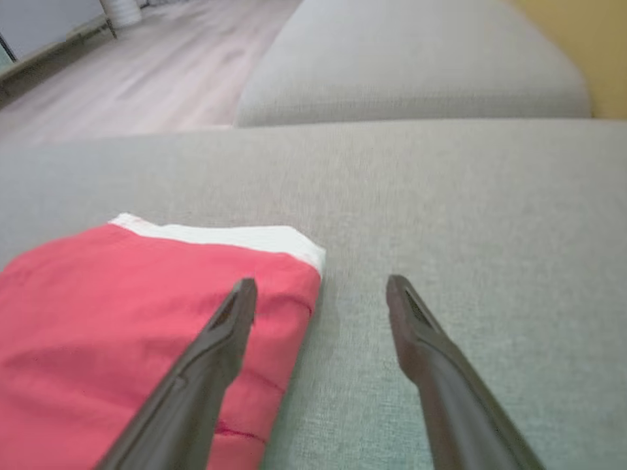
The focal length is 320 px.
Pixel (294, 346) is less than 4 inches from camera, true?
No.
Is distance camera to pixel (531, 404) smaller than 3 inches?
No.
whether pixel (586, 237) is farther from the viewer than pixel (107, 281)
Yes.
